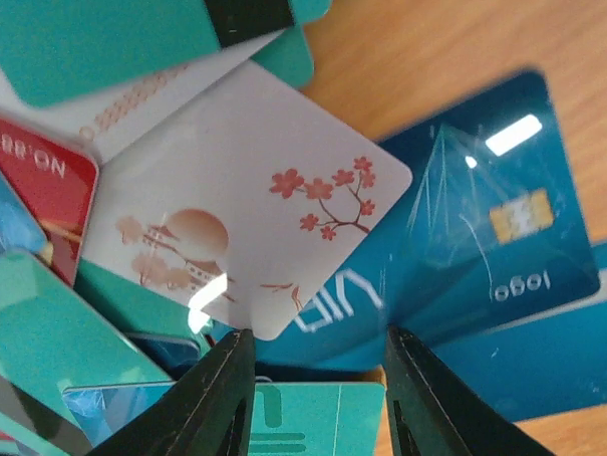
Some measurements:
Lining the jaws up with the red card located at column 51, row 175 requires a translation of 5 centimeters to the left and 5 centimeters up.
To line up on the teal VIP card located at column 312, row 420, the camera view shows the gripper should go down.
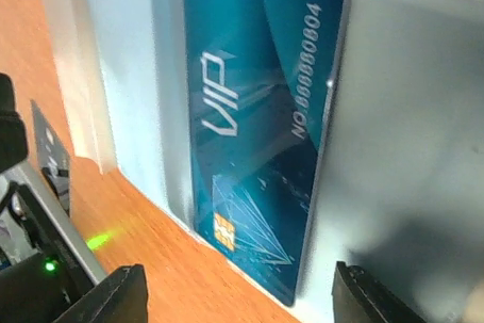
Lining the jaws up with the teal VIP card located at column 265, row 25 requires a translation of 0 centimeters to the right and 6 centimeters up.
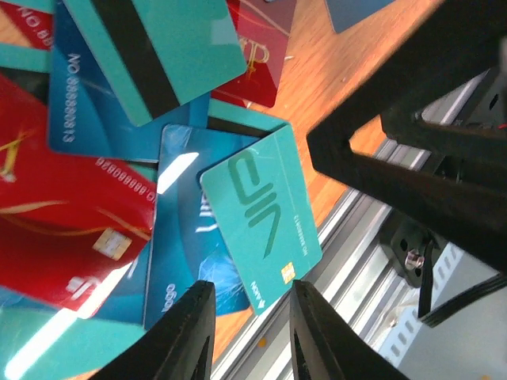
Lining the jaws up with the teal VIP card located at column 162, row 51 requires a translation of 3 centimeters to the left and 7 centimeters up.
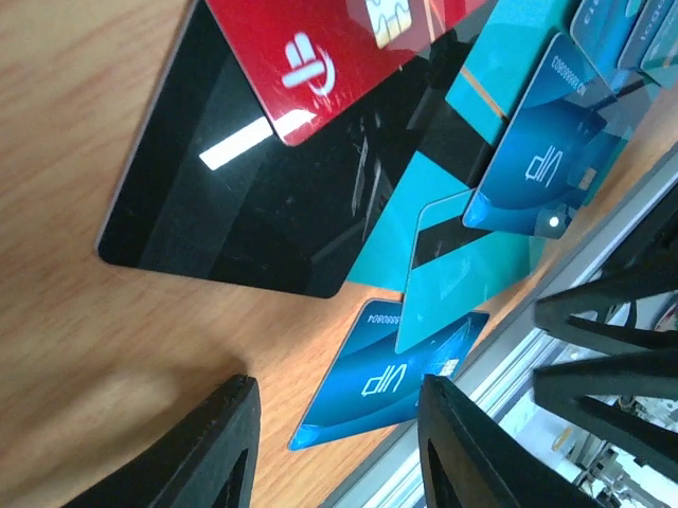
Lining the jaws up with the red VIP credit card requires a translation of 0 centimeters to the left and 7 centimeters up.
